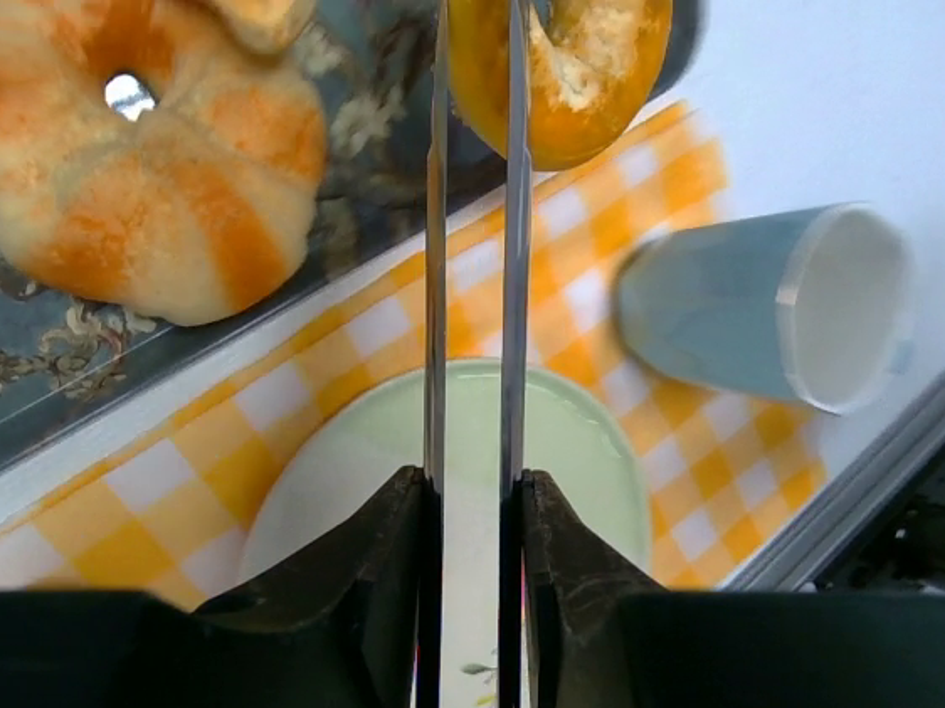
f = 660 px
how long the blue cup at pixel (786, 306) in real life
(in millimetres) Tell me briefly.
About 127 mm, I think.

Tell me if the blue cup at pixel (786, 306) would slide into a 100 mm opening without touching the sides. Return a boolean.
True

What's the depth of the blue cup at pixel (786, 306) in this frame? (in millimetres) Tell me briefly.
Maybe 241 mm.

